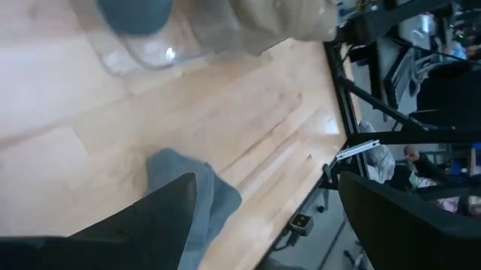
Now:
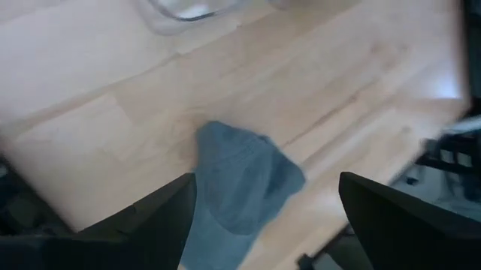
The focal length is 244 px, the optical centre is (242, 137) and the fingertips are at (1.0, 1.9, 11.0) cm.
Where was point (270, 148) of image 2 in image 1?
[212, 172]
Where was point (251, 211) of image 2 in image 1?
[201, 227]
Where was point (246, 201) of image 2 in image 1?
[196, 218]
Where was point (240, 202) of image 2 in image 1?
[191, 220]
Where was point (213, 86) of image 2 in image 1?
[161, 121]
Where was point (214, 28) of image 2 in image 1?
[163, 74]
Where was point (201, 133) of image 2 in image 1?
[153, 161]
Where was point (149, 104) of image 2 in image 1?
[104, 136]
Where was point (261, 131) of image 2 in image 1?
[203, 158]
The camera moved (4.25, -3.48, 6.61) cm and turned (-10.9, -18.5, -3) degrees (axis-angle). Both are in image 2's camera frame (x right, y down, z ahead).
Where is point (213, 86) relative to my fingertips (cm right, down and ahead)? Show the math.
Same point in image 1: (161, 121)
Lens distortion: small
Without the rotation = (161, 121) rotated by (10.9, 18.5, 3) degrees = (244, 73)
Shift in x = 244 - 213 = 31 px
Pixels from centre = 244 - 242 = 2 px
Depth = (focal length * move right - pixels from centre * move ahead) / shift = (244 * 4.25 - 2 * 6.61) / 31 = (1037 - 13.22) / 31 = 1023.78 / 31 = 33.0 cm
Right of the camera = (x - centre x) * depth / focal length = (213 - 242) * 33.0 / 244 = -3.9 cm
Down from the camera = (y - centre y) * depth / focal length = (86 - 137) * 33.0 / 244 = -6.9 cm
From the fingertips = (right, down, depth) - fingertips = (-3.9, -6.9, 33.0) - (1.0, 1.9, 11.0) = (-4.9, -8.8, 22.0) cm
Between the fingers? no
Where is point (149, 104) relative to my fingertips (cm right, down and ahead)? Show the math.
Same point in image 1: (104, 136)
Lens distortion: small
Without the rotation = (104, 136) rotated by (10.9, 18.5, 3) degrees = (194, 87)
Shift in x = 194 - 149 = 45 px
Pixels from centre = 194 - 242 = -48 px
Depth = (focal length * move right - pixels from centre * move ahead) / shift = (244 * 4.25 - (-48) * 6.61) / 45 = (1037 - (-317.28)) / 45 = 1354.28 / 45 = 30.1 cm
Right of the camera = (x - centre x) * depth / focal length = (149 - 242) * 30.1 / 244 = -11.5 cm
Down from the camera = (y - centre y) * depth / focal length = (104 - 137) * 30.1 / 244 = -4.1 cm
From the fingertips = (right, down, depth) - fingertips = (-11.5, -4.1, 30.1) - (1.0, 1.9, 11.0) = (-12.5, -6.0, 19.1) cm
Between the fingers? no
